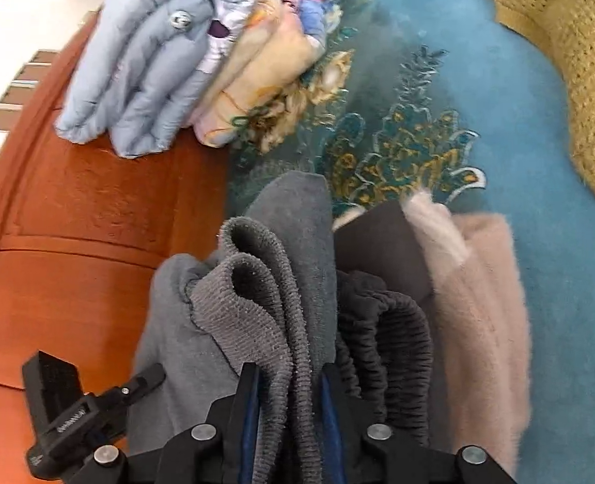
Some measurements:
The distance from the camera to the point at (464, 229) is 182 millimeters.
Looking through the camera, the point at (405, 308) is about 150 millimeters away.
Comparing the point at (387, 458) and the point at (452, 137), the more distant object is the point at (452, 137).
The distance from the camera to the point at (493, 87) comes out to 248 millimeters.
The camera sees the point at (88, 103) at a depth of 451 millimeters.
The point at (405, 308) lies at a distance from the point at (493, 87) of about 260 millimeters.
